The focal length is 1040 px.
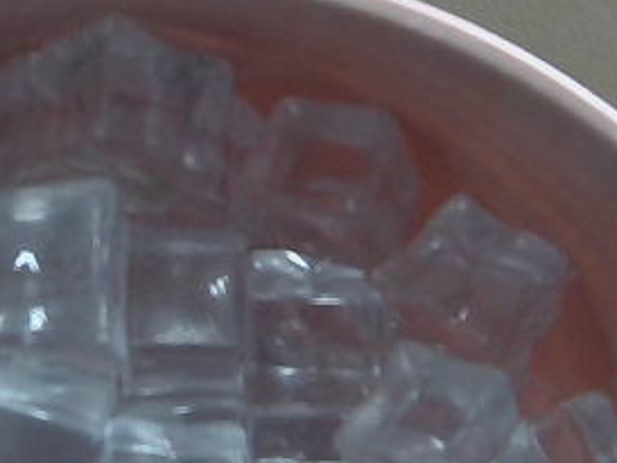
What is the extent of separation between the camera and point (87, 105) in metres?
0.153

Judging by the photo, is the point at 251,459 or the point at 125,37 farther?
the point at 251,459

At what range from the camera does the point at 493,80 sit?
126 mm

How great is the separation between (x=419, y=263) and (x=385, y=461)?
3.2 cm

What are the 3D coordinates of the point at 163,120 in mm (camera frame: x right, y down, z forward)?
(-22, -17, 155)

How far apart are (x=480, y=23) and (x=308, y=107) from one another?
6.5 cm

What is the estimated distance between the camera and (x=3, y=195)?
5.95 inches

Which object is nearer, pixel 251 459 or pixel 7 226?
pixel 7 226

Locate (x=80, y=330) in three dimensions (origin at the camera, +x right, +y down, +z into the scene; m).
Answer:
(-0.033, 0.015, 0.153)

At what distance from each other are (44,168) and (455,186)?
0.223 ft

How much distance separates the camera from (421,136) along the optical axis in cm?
17.0

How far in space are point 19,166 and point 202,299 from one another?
0.036m

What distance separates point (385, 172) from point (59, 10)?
0.063 m

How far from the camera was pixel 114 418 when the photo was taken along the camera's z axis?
16.7 cm

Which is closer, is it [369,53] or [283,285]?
[369,53]

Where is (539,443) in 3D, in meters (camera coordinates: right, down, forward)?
(0.039, 0.036, 0.189)

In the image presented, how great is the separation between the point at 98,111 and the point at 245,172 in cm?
2.9

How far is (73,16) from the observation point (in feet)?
0.459

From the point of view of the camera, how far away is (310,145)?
17.3 cm

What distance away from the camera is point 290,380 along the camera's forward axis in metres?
0.175

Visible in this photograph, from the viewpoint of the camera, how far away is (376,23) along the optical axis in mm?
122
